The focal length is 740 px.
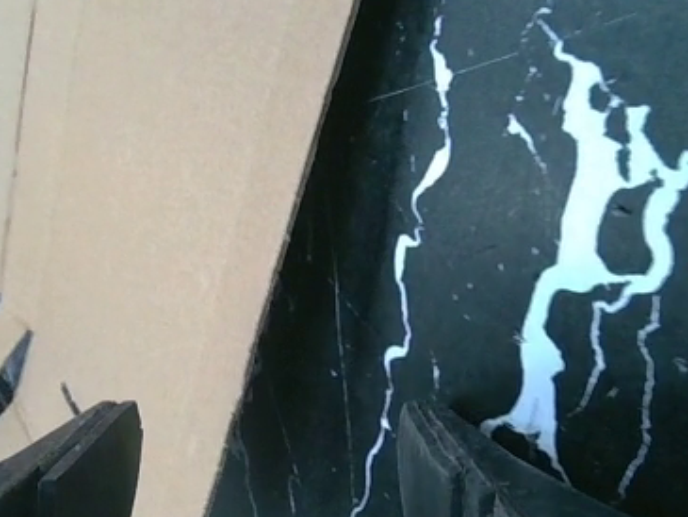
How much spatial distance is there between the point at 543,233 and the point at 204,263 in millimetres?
111

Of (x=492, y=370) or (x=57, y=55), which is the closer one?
(x=492, y=370)

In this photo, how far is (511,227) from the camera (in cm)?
12.9

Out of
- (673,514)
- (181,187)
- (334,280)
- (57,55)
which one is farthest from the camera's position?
(57,55)

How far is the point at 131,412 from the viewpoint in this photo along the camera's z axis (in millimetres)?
148

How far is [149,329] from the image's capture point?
23.9 cm

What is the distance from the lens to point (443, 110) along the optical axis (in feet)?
0.458

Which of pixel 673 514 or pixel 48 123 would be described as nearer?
pixel 673 514

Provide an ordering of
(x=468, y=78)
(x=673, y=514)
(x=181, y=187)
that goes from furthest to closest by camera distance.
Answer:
(x=181, y=187), (x=468, y=78), (x=673, y=514)

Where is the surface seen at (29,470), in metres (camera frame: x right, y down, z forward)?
(-0.043, 0.029, 0.098)

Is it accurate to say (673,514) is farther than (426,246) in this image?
No

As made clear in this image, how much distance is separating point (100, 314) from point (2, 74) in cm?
11.1

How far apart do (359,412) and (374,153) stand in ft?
0.195

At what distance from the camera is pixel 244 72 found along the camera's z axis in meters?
0.186

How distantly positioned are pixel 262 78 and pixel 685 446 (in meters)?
0.122

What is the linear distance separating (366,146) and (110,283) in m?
0.139

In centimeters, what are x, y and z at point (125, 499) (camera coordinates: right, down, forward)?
(-4.4, 4.8, 14.2)

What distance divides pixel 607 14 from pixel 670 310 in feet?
0.141

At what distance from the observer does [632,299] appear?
0.112 metres

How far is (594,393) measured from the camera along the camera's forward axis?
0.388 ft

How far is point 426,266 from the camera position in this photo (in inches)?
5.82

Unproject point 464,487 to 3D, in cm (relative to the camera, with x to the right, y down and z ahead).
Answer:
(1.8, 3.4, 10.8)

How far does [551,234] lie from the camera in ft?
0.402
